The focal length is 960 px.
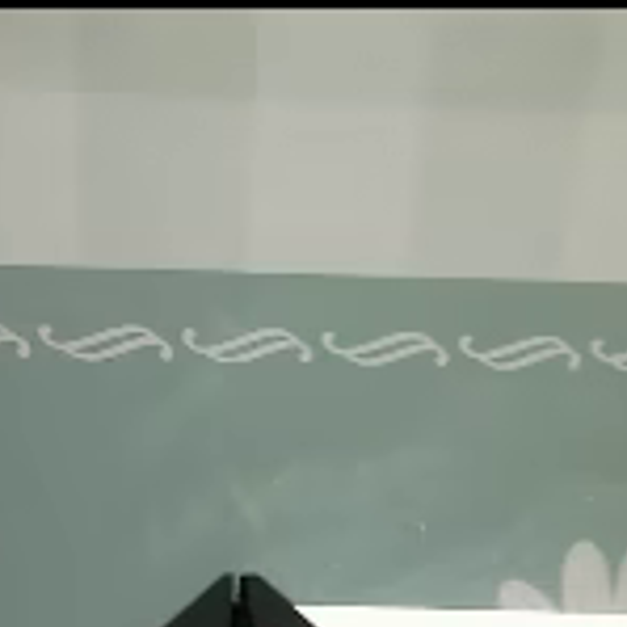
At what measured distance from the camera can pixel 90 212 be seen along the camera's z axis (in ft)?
0.835

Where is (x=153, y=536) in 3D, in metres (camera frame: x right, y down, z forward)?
(-0.048, 0.068, 0.285)

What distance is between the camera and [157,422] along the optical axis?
27.5cm

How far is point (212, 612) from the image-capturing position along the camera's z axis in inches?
6.55

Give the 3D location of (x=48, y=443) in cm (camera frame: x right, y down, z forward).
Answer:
(-7.6, 3.7, 27.1)

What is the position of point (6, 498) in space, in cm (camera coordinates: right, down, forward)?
(-9.0, 5.4, 27.4)

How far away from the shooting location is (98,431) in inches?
10.75

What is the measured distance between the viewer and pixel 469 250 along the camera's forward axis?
0.906ft

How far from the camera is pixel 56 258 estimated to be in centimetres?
25.7

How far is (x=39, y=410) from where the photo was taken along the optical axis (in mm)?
268

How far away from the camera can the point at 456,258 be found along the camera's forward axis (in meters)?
0.276

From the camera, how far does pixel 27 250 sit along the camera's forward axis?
0.255m
